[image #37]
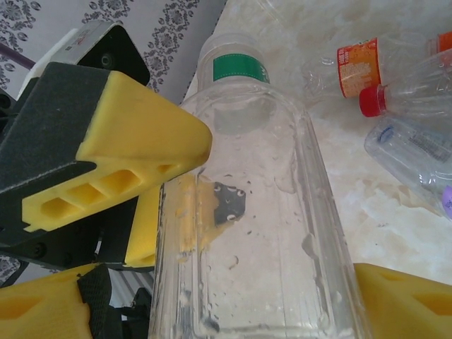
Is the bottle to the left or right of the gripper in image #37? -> Right
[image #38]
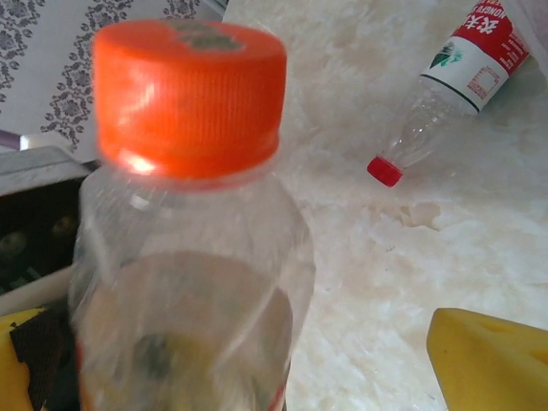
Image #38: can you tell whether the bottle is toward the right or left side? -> Right
